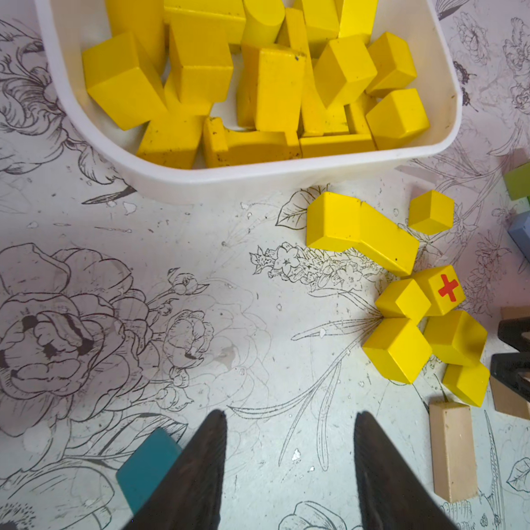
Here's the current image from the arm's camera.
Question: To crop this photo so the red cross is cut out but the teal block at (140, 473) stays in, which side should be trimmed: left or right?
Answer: right

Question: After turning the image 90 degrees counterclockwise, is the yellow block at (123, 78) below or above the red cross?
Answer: below

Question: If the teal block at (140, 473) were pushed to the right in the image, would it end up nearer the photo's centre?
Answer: yes

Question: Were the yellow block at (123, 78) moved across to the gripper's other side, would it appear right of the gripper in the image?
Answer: yes

